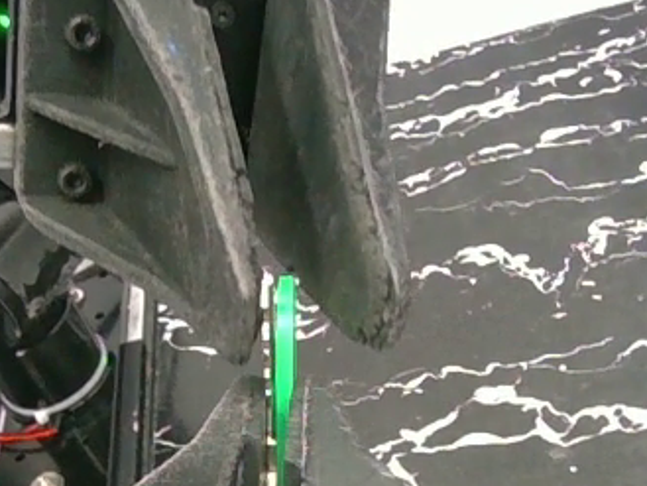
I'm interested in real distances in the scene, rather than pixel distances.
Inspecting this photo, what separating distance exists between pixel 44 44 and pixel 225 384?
0.340 meters

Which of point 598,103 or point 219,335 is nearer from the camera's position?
point 219,335

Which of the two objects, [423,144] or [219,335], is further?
[423,144]

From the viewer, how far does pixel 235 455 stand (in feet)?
0.325

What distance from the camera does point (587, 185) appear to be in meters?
0.539

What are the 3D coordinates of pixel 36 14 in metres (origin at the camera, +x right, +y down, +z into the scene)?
(-0.054, -0.043, 0.164)

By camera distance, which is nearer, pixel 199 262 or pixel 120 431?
pixel 199 262

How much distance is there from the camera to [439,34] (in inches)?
28.29

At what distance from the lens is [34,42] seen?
165mm

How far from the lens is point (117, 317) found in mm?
541

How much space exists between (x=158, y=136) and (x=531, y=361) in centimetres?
33.7

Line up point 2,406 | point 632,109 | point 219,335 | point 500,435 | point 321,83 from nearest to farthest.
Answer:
point 219,335
point 321,83
point 500,435
point 2,406
point 632,109

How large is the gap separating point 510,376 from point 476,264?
90mm

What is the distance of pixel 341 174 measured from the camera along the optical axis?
0.149 metres

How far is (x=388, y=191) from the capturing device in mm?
145

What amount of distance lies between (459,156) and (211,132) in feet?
1.539

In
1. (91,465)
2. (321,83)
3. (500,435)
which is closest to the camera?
(321,83)

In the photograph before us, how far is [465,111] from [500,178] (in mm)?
85

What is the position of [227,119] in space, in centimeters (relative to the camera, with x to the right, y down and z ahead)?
(-1.6, -2.0, 14.1)

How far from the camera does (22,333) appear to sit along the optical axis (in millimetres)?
429

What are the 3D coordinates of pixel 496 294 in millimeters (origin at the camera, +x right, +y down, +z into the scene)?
(99, 30, 487)

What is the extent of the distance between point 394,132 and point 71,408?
0.989ft

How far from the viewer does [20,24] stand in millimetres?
166
